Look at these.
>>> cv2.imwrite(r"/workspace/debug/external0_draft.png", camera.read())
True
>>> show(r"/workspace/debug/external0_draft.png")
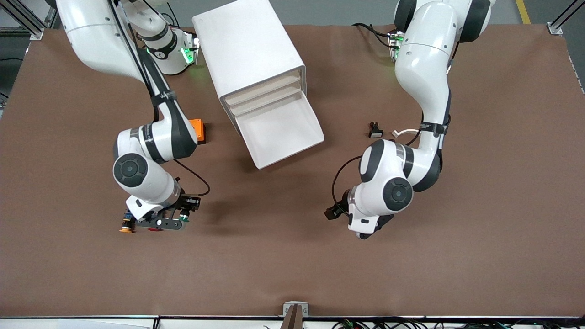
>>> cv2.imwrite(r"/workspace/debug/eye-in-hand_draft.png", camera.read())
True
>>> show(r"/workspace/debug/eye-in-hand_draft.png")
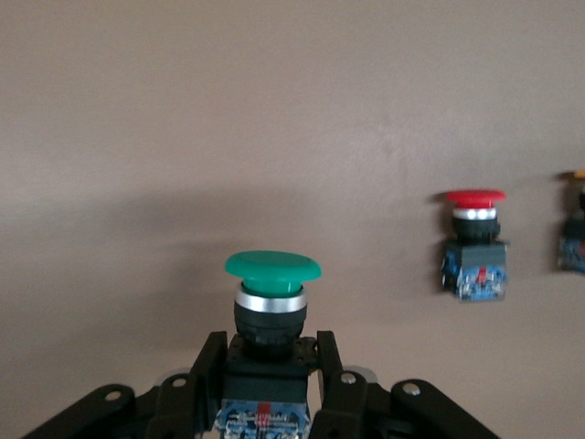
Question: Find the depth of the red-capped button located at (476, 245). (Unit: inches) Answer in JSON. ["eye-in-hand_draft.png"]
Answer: {"value_in": 9.8}

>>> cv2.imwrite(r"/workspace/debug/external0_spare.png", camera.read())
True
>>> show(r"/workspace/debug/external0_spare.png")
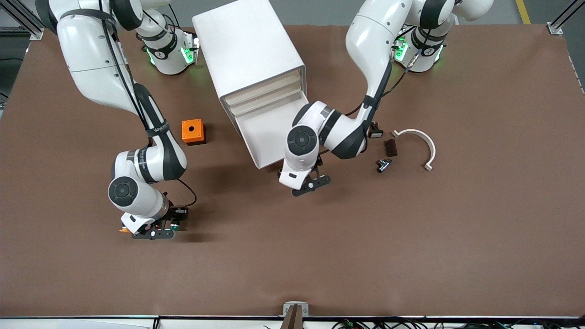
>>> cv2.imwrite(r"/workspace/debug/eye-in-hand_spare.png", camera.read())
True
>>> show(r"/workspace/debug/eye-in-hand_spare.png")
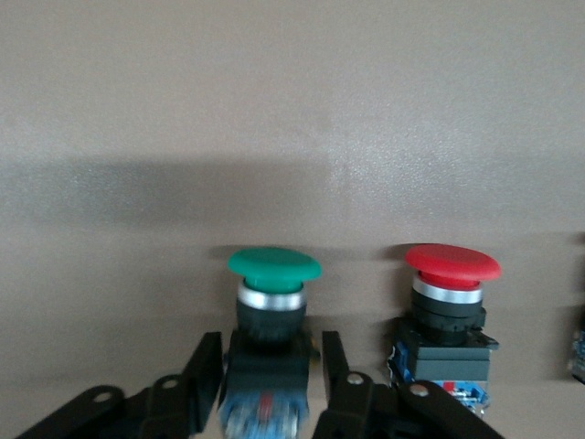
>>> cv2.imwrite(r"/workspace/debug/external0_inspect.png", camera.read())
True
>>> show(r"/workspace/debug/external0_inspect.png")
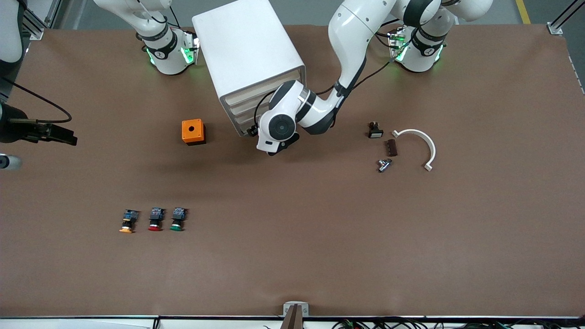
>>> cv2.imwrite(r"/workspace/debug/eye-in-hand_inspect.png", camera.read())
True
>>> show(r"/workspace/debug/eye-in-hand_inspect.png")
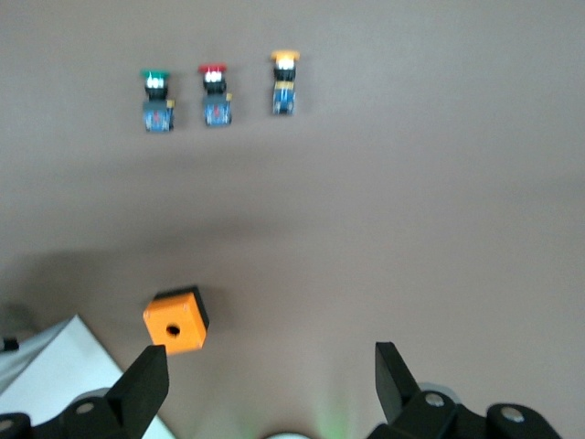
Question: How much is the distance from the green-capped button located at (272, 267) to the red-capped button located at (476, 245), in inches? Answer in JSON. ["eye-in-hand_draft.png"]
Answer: {"value_in": 6.9}

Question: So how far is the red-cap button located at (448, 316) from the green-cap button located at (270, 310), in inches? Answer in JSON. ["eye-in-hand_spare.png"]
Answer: {"value_in": 2.9}

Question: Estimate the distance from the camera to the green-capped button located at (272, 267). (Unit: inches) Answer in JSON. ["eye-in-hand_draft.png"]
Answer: {"value_in": 5.5}

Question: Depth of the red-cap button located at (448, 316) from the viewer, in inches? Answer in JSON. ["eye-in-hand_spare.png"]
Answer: {"value_in": 5.8}

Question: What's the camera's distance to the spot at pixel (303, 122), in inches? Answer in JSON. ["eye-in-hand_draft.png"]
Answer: {"value_in": 10.2}

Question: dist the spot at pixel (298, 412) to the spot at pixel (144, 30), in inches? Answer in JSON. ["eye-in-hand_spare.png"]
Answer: {"value_in": 6.8}

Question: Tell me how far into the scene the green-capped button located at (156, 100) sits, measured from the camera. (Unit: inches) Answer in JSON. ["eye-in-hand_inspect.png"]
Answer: {"value_in": 18.7}

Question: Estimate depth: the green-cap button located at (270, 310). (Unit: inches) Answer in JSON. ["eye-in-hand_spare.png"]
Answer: {"value_in": 5.4}

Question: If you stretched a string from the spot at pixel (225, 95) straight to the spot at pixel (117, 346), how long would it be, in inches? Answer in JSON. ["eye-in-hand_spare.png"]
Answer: {"value_in": 5.1}

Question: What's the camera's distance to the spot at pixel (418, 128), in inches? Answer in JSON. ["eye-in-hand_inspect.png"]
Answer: {"value_in": 20.4}

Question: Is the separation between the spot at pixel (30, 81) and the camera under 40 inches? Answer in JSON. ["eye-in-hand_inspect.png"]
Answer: {"value": true}

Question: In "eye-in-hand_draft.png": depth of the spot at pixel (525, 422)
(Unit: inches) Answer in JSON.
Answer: {"value_in": 11.5}

